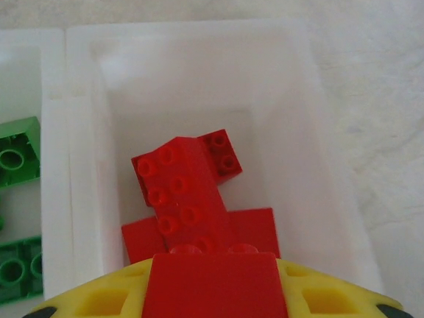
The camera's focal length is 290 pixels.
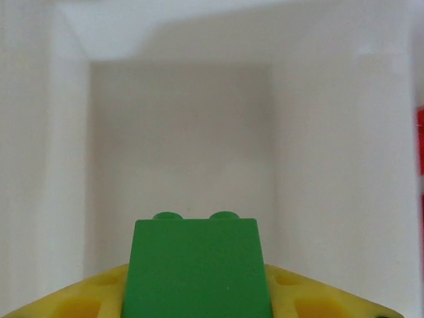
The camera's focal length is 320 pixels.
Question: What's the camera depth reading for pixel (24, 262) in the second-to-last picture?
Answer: From the lens, pixel (24, 262) in the second-to-last picture is about 15 cm away.

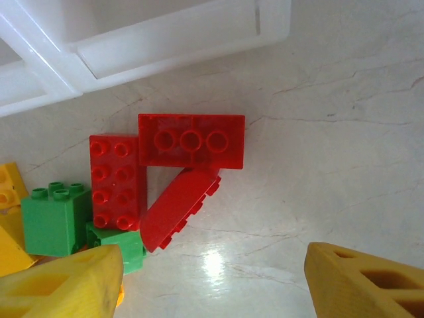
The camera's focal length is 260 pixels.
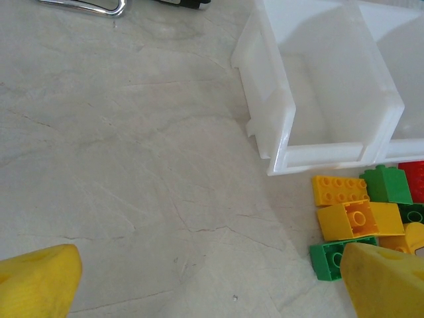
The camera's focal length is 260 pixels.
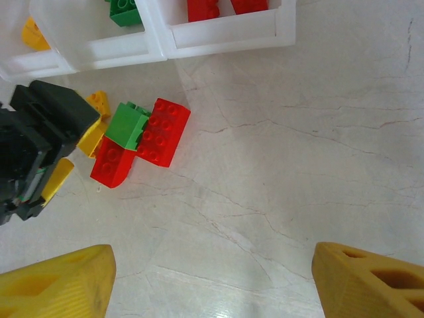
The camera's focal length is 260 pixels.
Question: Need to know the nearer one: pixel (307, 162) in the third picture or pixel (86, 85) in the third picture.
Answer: The nearer to the camera, of pixel (307, 162) in the third picture and pixel (86, 85) in the third picture, is pixel (86, 85) in the third picture.

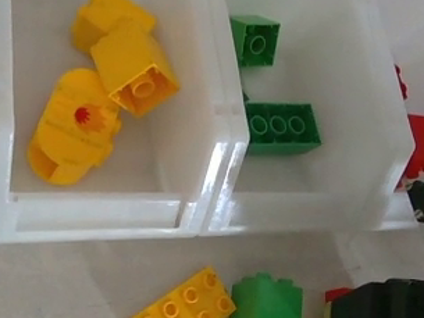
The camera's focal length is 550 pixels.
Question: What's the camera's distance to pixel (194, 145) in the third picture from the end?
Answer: Pixel (194, 145) in the third picture from the end has a depth from the camera of 26 cm.

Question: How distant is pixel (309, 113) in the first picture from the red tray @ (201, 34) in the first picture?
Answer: The actual distance between the red tray @ (201, 34) in the first picture and pixel (309, 113) in the first picture is close to 7 cm.

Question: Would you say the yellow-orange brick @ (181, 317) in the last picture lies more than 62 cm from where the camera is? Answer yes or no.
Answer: no

